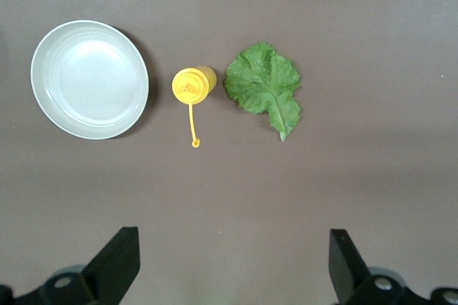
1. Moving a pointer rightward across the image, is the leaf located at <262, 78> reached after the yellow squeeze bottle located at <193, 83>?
Yes.
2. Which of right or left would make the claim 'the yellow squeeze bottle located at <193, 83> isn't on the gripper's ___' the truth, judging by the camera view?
Right.
